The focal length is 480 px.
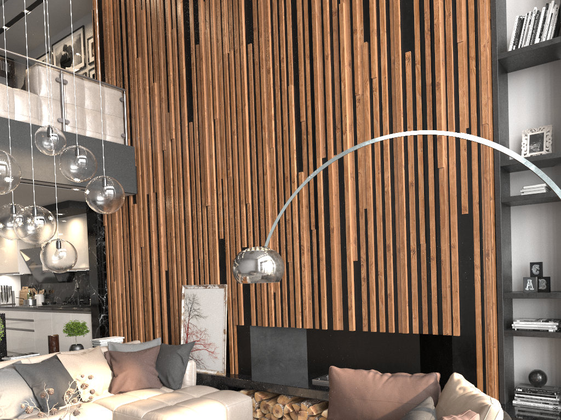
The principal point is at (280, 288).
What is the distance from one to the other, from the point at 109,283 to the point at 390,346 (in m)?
4.03

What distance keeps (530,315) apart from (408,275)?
1026 millimetres

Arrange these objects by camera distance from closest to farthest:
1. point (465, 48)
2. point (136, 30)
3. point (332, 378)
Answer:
point (332, 378) → point (465, 48) → point (136, 30)

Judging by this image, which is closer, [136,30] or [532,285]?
[532,285]

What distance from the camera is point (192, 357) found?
18.2 ft

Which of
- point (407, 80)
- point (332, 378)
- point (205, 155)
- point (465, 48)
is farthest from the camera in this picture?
point (205, 155)

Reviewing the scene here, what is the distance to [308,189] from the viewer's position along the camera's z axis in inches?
181

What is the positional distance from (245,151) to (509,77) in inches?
98.8

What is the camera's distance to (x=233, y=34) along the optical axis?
509cm

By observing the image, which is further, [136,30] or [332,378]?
[136,30]

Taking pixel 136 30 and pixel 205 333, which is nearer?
pixel 205 333

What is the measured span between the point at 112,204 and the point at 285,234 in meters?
2.13

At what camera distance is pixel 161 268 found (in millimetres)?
5917

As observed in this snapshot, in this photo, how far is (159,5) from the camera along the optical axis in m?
5.75

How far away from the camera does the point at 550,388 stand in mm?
3707

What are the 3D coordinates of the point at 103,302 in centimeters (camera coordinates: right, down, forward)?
(-245, 21, 666)

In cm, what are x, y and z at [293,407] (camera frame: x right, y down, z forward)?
(13, 117, 468)

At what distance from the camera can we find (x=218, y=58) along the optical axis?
5.21 m

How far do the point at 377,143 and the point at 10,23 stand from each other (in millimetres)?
7021

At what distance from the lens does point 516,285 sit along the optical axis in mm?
3973

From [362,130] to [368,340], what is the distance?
2.00 metres

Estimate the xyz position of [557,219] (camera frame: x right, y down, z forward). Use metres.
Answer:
(2.18, -0.54, 3.77)

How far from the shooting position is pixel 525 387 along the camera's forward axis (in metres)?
3.75
